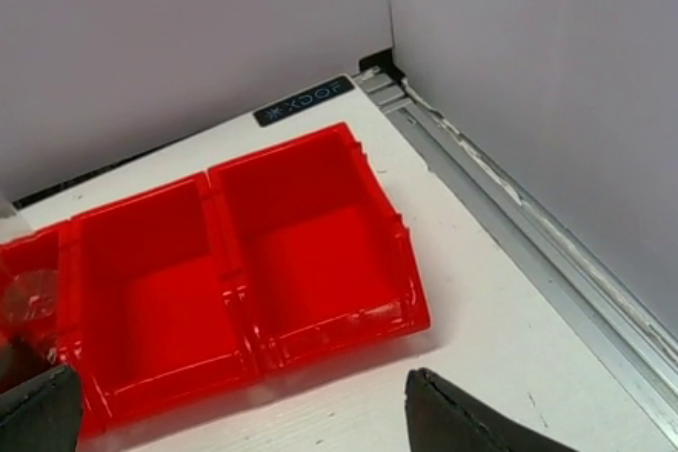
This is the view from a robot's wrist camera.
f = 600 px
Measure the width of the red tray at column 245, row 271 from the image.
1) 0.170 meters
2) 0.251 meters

2

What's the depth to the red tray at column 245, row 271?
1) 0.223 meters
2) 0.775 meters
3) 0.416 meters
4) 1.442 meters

3

